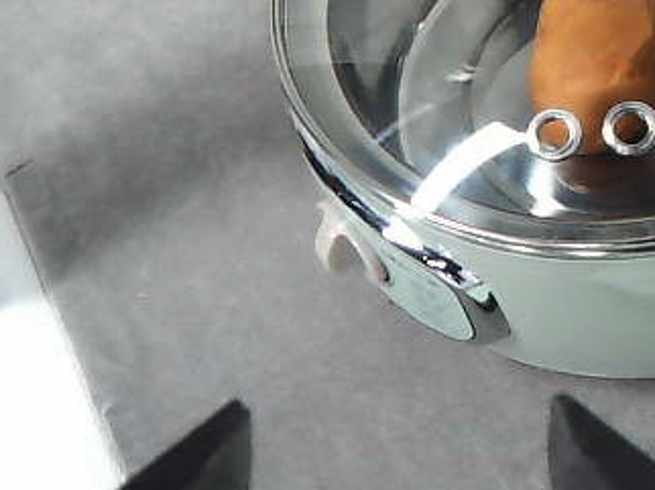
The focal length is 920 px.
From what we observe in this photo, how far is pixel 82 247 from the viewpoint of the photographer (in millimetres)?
498

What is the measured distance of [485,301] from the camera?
0.311 meters

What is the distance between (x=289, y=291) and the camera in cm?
44.6

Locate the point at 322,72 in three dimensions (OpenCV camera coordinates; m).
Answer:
(-0.002, -0.063, 0.335)

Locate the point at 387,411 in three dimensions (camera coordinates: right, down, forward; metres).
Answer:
(0.026, 0.073, 0.405)

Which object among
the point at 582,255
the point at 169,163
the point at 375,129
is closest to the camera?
the point at 582,255

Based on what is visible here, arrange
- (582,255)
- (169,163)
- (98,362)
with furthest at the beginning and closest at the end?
(169,163) → (98,362) → (582,255)

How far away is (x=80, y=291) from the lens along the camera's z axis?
486 mm

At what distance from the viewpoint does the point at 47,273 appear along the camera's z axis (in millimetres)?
498

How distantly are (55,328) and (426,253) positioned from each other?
0.836 feet

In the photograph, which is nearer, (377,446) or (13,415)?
(377,446)

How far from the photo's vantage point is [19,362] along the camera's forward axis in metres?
0.486

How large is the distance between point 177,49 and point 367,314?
210 millimetres

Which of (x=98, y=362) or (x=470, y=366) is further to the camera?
(x=98, y=362)

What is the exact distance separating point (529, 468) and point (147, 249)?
0.225 meters

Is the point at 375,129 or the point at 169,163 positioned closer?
the point at 375,129

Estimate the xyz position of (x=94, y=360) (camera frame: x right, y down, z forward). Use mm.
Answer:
(-114, 57, 466)

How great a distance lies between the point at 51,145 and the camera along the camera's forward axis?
53.6 centimetres

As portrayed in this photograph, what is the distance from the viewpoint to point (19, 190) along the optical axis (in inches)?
20.80

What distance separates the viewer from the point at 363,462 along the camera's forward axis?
39.9 cm

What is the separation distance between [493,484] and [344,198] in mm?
142

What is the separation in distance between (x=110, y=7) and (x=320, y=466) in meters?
0.320

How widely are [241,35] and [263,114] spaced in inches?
2.36
